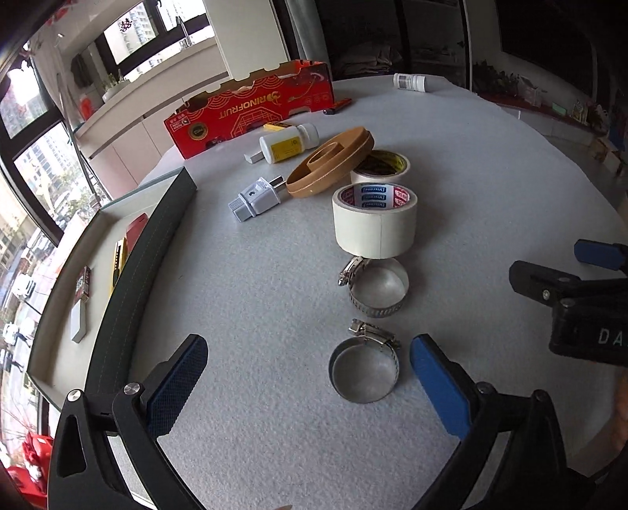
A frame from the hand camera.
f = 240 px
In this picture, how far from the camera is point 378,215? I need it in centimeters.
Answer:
Maybe 11.9 cm.
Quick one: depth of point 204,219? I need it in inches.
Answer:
About 8.9 in.
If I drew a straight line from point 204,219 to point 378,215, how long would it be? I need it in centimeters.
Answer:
Best guess: 17.8 cm.
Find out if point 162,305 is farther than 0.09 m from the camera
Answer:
yep
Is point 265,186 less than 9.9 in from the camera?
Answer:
yep
